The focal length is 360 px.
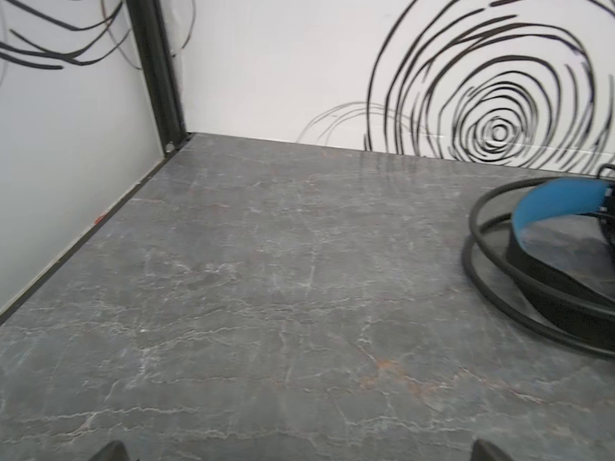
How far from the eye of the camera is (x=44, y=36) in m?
0.336

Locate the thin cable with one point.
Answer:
(485, 287)

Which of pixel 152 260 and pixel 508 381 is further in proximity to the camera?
pixel 152 260

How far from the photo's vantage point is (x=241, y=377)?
0.218 metres

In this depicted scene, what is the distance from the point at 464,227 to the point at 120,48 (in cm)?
42.3

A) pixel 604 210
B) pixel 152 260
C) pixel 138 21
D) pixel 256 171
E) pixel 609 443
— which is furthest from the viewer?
pixel 138 21

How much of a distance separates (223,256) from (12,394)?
0.518ft

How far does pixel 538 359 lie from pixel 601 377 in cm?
3.6

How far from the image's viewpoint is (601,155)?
450 millimetres

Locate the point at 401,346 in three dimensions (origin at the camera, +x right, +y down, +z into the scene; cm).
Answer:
(6.2, 7.2, 23.6)

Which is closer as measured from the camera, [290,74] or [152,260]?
[152,260]

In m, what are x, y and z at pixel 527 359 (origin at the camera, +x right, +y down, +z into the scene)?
(0.141, 0.078, 0.231)

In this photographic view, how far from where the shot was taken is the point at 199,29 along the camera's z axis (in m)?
0.477

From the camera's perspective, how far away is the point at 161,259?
29.8 cm

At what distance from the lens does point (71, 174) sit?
375 mm

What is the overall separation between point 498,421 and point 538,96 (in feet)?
1.233

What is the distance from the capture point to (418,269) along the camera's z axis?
0.294 m

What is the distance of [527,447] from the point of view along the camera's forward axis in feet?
0.622
